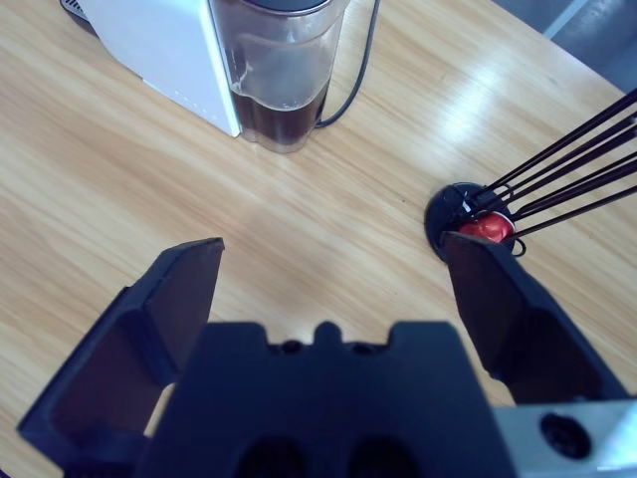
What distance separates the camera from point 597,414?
4.9 cm

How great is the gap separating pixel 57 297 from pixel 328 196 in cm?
28.4

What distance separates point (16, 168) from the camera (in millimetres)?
291

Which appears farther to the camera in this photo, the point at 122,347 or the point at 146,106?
the point at 146,106

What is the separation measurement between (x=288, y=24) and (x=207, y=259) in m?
0.163

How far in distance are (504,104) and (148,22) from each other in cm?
42.1

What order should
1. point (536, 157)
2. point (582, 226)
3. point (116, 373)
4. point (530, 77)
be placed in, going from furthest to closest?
point (530, 77), point (582, 226), point (536, 157), point (116, 373)

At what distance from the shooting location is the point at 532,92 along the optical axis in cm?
41.4

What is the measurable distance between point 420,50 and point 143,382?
0.479 m

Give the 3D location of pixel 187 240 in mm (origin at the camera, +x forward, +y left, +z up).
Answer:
(303, 143, 13)

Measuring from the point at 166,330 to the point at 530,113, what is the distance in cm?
50.6

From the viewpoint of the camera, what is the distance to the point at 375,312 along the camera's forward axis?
0.317 metres

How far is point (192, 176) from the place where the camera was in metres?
0.317

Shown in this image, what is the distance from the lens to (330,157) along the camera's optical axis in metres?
0.346

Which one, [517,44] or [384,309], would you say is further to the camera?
[517,44]

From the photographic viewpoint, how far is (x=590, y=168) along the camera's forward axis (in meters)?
0.399

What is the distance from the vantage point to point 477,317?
98 millimetres

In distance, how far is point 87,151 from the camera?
30.5cm

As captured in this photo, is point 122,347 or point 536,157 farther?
point 536,157

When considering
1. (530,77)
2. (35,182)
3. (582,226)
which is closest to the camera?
(35,182)

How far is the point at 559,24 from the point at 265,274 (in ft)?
5.950

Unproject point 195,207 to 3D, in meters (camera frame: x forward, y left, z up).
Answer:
(0.310, 0.138, 0.048)

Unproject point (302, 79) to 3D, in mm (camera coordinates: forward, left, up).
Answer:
(236, 20, 139)
